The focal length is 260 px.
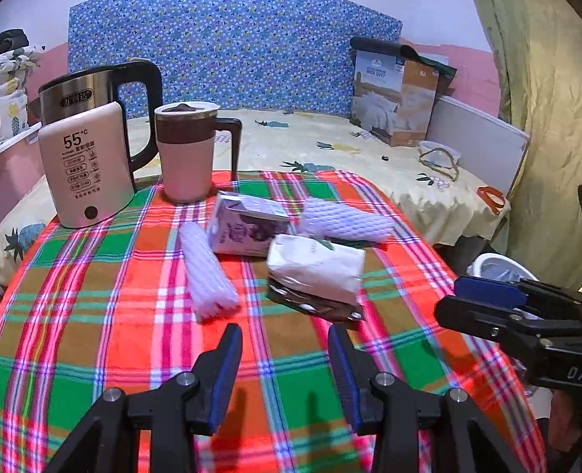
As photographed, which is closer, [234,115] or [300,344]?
[300,344]

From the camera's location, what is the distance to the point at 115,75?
236 millimetres

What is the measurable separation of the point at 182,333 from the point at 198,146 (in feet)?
0.748

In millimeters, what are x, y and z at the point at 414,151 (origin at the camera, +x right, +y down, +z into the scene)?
(623, -446, 1149)

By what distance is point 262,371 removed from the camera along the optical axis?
16.6cm

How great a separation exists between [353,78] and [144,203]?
1.467m

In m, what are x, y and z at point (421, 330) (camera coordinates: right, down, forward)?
(0.126, 0.086, 0.211)

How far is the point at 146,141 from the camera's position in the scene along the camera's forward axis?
79.5 cm

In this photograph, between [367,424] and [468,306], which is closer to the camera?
[367,424]

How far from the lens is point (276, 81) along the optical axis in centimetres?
121.6

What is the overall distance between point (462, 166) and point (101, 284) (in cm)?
147.1

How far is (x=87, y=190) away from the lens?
0.254 metres

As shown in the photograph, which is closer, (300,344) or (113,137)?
(300,344)

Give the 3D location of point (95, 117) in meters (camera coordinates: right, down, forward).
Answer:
(-0.234, -0.154, 0.220)

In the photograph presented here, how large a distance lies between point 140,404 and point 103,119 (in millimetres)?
325

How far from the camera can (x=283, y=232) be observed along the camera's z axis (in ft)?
0.831

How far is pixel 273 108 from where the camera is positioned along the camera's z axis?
1312 mm

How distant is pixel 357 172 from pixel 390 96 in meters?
0.704

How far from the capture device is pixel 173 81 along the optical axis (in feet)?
3.376

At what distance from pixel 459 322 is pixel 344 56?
1578mm

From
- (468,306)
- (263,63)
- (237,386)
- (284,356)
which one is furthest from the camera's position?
(263,63)

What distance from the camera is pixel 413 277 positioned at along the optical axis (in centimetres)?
27.0

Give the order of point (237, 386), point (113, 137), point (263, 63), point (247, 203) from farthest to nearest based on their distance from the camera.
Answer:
point (263, 63) > point (113, 137) > point (247, 203) > point (237, 386)
